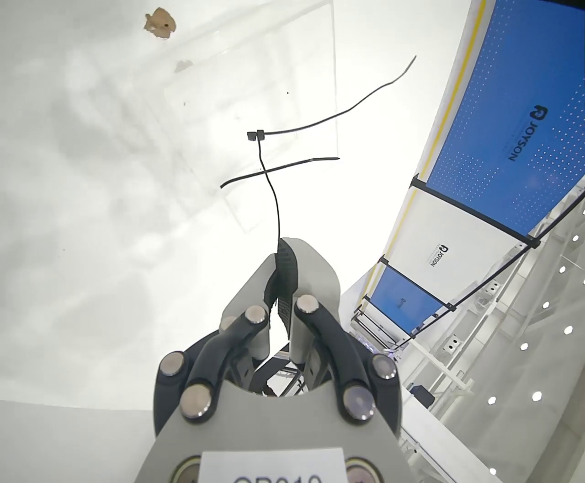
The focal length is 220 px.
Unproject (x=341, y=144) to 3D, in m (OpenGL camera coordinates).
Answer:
(0.057, 0.095, -0.253)

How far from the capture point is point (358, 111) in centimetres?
24.0

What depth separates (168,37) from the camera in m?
0.110

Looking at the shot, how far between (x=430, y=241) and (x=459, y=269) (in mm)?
463

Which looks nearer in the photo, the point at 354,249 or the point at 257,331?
the point at 257,331

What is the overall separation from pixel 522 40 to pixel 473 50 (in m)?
0.241

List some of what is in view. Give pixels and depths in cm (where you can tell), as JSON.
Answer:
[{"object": "thin black zip tie", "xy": [276, 200]}, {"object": "clear flat plate", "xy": [256, 81]}, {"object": "dark strip", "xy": [293, 163], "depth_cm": 22.1}]

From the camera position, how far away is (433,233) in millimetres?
2703

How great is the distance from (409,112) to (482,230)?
257.4 centimetres

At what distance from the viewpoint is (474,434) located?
3279mm

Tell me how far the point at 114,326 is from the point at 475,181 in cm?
227.5

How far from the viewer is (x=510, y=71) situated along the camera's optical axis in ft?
3.528

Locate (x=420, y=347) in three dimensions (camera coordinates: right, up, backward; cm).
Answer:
(232.6, -215.1, -392.1)

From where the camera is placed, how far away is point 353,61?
0.651 feet

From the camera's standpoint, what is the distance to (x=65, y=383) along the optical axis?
0.556 ft

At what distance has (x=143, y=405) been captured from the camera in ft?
0.878

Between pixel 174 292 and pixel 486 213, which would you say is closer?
pixel 174 292

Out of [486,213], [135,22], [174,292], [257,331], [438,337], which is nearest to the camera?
[257,331]
